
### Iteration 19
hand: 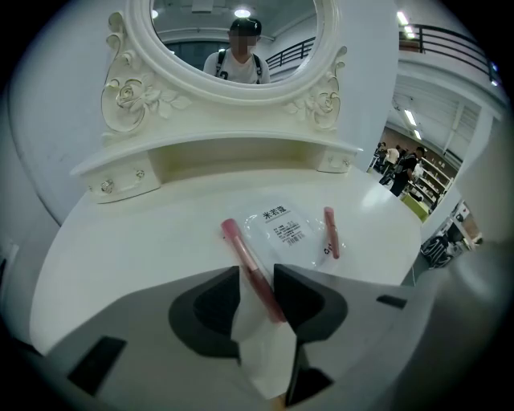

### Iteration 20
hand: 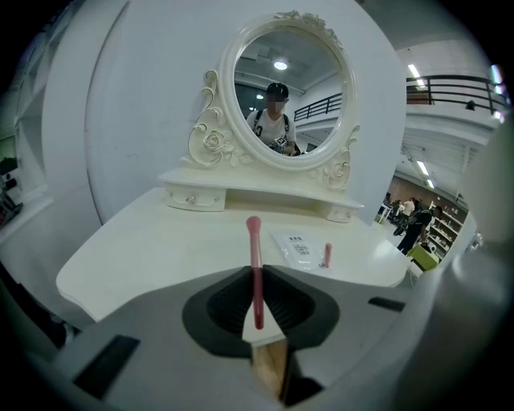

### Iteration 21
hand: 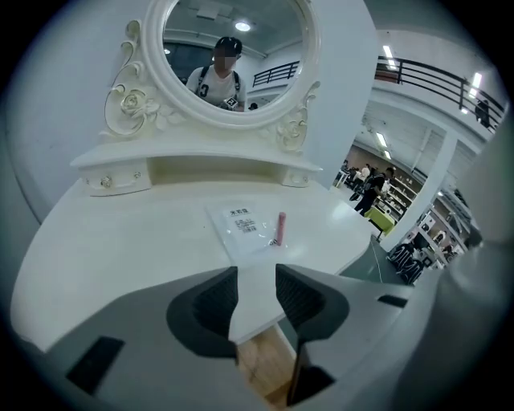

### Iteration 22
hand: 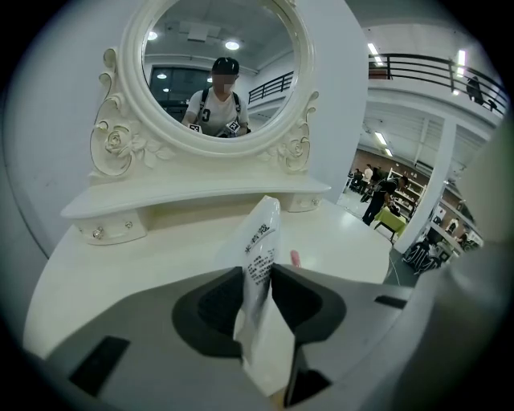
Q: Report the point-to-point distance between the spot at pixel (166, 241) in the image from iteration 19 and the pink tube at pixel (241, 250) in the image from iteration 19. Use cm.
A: Close to 9.2 centimeters.
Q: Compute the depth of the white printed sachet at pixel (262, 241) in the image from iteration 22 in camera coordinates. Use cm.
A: Somewhere near 11.0 centimeters.
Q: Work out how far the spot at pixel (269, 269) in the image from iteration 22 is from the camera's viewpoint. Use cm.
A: Its depth is about 9.8 centimeters.
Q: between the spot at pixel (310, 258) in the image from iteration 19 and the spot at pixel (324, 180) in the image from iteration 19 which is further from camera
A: My answer is the spot at pixel (324, 180) in the image from iteration 19.
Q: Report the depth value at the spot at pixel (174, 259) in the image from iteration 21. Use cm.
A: The spot at pixel (174, 259) in the image from iteration 21 sits about 13.3 centimeters away.
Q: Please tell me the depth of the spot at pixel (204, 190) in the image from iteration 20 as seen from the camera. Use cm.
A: Somewhere near 29.6 centimeters.
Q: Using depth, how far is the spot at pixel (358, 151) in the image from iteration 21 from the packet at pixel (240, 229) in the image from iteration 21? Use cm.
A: Approximately 677.6 centimeters.
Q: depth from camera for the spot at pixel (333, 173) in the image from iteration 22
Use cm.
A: Its depth is about 62.9 centimeters.
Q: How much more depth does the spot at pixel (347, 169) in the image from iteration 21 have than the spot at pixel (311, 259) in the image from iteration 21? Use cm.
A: Roughly 455.4 centimeters.
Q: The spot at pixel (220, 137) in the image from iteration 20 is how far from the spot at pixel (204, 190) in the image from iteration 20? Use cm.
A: Just about 18.2 centimeters.
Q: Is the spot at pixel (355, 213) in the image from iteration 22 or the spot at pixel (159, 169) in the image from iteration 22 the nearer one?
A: Looks like the spot at pixel (159, 169) in the image from iteration 22.
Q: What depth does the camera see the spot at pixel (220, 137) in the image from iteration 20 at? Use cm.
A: 34.1 centimeters or so.
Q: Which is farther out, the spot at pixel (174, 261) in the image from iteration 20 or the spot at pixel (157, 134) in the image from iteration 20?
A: The spot at pixel (157, 134) in the image from iteration 20, I'd say.
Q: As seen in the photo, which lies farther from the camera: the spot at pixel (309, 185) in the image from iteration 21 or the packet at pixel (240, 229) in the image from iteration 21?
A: That's the spot at pixel (309, 185) in the image from iteration 21.
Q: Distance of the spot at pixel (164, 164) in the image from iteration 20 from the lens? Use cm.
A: Maybe 37.8 centimeters.
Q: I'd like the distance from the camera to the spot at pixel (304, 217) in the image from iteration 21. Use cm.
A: Roughly 28.7 centimeters.
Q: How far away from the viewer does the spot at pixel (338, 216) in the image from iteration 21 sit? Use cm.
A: 34.7 centimeters.
